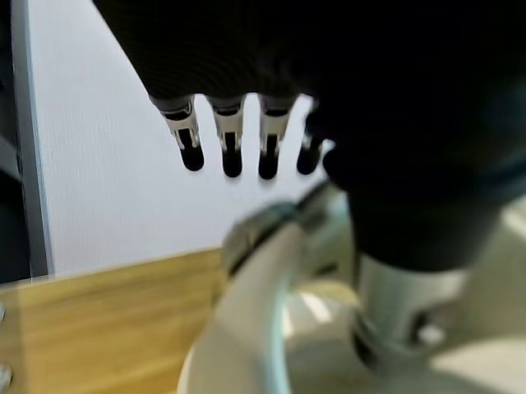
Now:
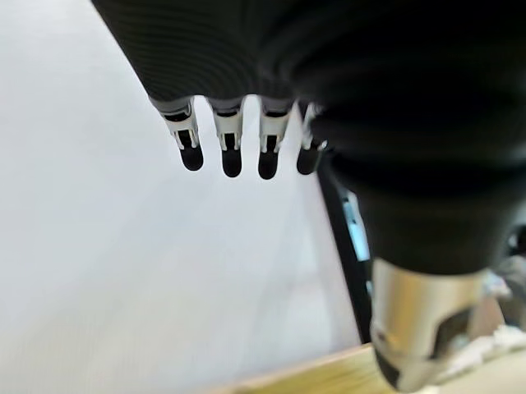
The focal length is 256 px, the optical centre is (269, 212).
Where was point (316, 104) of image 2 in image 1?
on the gripper
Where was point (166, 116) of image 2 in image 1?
on the gripper
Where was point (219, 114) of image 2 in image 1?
on the gripper
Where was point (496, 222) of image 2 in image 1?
on the gripper
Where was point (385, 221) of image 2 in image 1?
on the gripper
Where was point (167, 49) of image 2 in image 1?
on the gripper
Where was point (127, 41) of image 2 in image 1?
on the gripper
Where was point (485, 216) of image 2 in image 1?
on the gripper
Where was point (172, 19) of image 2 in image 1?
on the gripper
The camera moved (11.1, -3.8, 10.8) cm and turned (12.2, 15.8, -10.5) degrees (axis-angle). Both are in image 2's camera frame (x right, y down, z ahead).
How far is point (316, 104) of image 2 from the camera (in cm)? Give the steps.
Same point in image 1: it moves with the camera, so can't triangulate
Depth by eye ≈ 6.3 cm
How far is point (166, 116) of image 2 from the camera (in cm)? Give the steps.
Same point in image 1: it moves with the camera, so can't triangulate
Depth by eye ≈ 12.6 cm
